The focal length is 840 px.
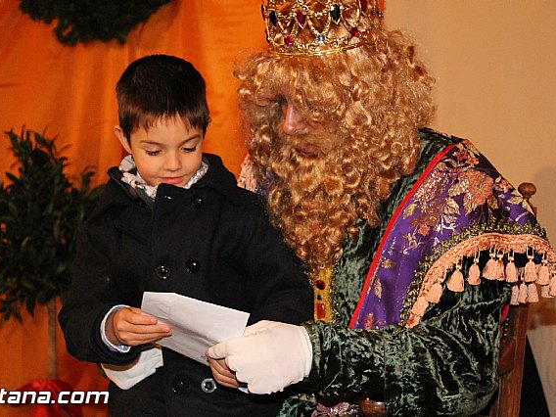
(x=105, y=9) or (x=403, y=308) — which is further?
(x=105, y=9)

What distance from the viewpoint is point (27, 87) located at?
170 inches

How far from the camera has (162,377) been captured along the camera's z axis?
2136mm

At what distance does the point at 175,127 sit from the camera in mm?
2070

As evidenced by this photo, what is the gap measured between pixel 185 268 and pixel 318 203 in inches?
15.6

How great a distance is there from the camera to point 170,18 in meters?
4.10

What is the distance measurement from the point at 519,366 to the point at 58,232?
7.77 feet

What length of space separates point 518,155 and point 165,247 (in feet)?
6.15

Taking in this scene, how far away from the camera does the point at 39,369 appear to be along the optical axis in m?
4.42

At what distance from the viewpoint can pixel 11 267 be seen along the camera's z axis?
13.2 feet

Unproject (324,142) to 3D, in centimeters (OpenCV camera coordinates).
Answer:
(12, -17, 214)

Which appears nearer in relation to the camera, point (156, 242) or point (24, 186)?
point (156, 242)

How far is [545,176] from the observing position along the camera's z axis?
3.33 metres

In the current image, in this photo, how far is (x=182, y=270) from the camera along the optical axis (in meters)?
2.05

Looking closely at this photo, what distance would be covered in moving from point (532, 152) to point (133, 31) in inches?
79.7

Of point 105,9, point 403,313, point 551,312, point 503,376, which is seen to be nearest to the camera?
point 403,313

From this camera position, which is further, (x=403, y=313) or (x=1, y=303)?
(x=1, y=303)

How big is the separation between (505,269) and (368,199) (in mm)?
385

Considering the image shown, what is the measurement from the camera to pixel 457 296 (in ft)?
6.48

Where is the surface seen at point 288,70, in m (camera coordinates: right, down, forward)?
(0.03, -0.35, 2.11)

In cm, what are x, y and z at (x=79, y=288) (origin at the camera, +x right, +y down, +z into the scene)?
(-51, 20, 214)

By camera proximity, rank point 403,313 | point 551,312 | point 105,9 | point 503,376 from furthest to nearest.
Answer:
point 105,9 → point 551,312 → point 503,376 → point 403,313

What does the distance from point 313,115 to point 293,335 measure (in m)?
0.57
